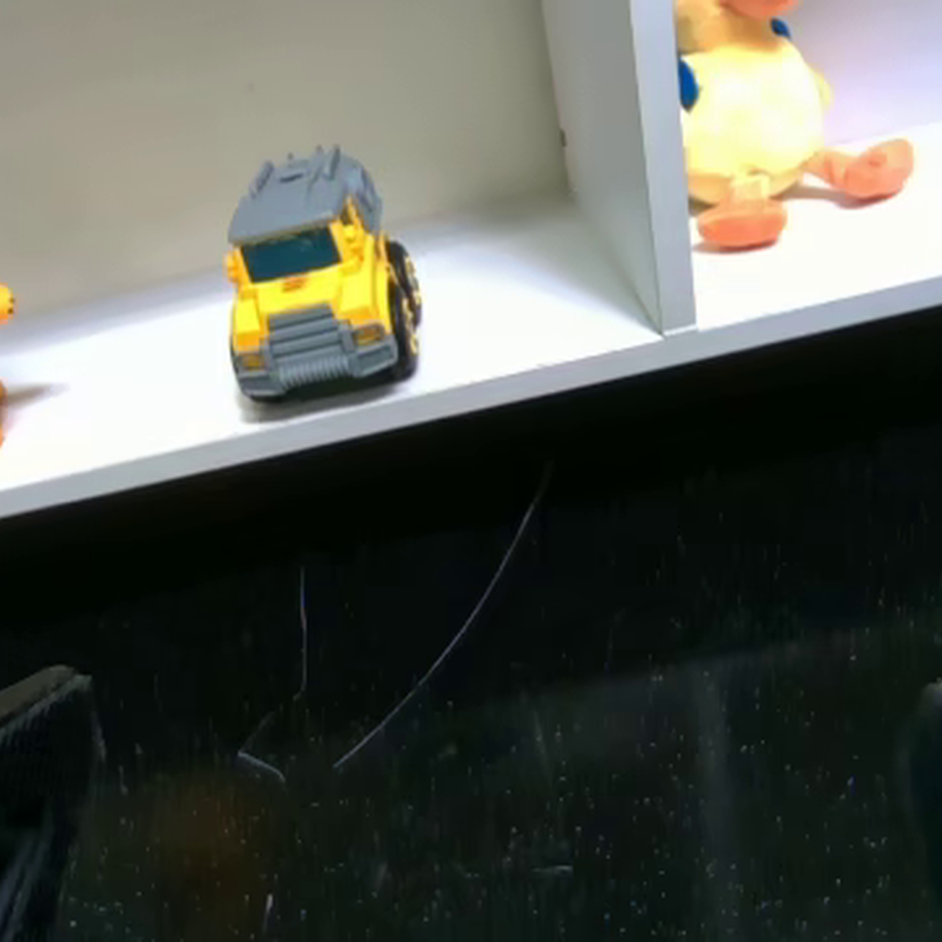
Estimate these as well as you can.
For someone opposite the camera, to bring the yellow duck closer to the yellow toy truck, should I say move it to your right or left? right
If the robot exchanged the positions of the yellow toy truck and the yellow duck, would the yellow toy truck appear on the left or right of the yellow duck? right
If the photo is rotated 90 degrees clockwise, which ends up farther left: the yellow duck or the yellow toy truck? the yellow toy truck
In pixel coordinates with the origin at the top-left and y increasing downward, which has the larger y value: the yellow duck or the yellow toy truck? the yellow toy truck
